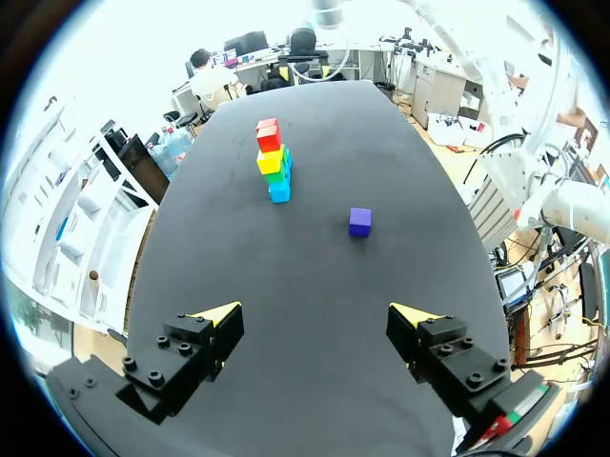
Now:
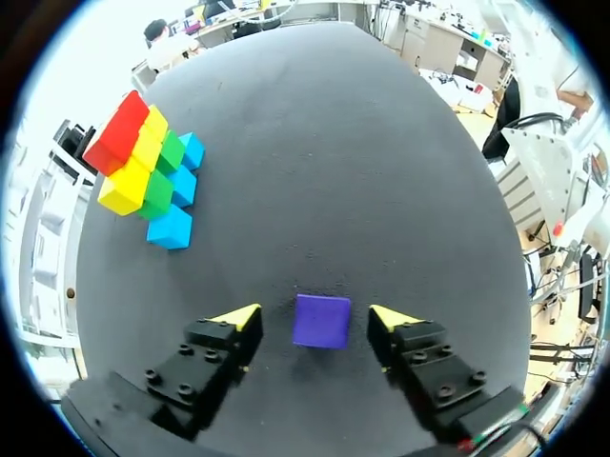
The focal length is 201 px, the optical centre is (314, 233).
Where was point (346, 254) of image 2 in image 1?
[368, 207]
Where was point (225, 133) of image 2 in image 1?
[304, 154]
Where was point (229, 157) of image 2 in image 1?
[309, 166]
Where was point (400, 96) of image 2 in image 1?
[399, 142]
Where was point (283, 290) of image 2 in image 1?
[341, 218]
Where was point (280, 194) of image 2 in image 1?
[338, 183]
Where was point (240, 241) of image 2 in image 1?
[319, 200]
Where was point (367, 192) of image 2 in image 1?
[377, 185]
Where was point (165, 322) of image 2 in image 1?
[265, 238]
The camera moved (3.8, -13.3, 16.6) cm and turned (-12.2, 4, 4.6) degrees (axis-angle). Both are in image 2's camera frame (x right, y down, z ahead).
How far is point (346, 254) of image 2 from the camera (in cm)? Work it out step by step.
Same point in image 1: (368, 207)
Lens distortion: small
With the camera's turn undone = (368, 207) rotated by (12.2, -4, -4.6) degrees = (352, 158)
Shift in y = 158 − 254 = -96 px
Pixels from centre = 158 − 233 = -75 px
Depth = (focal length × move down − pixels from centre × move ahead) / shift = (201 × (-13.3) − (-75) × 16.6) / (-96) = (-2673.3 − (-1245)) / (-96) = -1428.3 / (-96) = 14.9 cm
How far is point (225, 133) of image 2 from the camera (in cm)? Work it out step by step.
Same point in image 1: (304, 154)
Lens distortion: too large to triangulate
Depth ≈ 19.9 cm
